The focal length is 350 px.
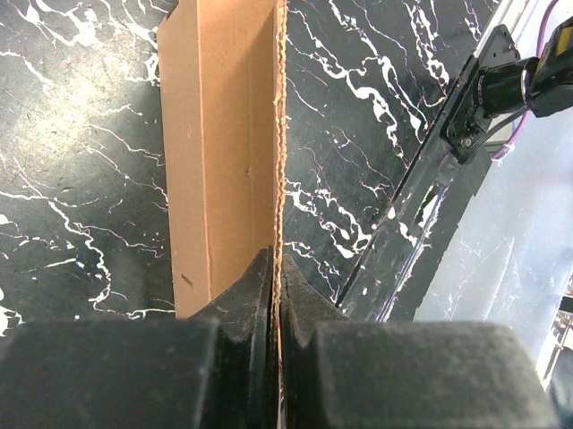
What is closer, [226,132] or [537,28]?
[226,132]

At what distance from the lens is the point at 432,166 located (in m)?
0.435

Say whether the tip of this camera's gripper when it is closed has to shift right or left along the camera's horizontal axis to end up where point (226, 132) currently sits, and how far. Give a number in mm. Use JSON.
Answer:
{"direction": "left", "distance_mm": 27}

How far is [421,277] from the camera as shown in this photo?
1.447 ft

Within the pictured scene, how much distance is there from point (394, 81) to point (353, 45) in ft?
0.221

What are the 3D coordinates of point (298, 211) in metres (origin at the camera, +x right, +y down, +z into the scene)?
(0.018, -0.005, 0.337)

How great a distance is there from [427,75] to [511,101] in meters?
0.113

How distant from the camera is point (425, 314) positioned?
0.453m

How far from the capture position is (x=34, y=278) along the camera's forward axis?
0.762ft

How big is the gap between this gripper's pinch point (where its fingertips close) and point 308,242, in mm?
199

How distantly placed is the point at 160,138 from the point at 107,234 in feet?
0.266

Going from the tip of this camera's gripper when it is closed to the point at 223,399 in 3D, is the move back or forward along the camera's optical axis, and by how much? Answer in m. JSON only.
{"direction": "back", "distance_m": 0.102}

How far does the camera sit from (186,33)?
19.6cm

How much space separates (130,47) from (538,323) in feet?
2.506

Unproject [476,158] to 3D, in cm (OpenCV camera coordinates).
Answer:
(27.3, -8.1, 48.3)

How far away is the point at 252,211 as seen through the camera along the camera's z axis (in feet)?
0.613

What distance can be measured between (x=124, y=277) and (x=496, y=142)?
0.517 meters

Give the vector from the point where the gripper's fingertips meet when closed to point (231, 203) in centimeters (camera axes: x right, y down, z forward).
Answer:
(-2.4, -2.6, 3.8)

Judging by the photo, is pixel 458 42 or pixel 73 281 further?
pixel 458 42

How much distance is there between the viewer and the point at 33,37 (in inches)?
8.71

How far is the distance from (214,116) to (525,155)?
56.4cm

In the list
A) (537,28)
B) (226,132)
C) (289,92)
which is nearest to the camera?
(226,132)

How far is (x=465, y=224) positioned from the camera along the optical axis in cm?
48.1

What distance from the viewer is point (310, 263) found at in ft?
1.147

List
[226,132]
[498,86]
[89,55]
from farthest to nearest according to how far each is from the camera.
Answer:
1. [498,86]
2. [89,55]
3. [226,132]

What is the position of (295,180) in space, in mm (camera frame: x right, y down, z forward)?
(14, -35, 332)

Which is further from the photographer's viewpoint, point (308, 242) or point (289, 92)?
point (308, 242)
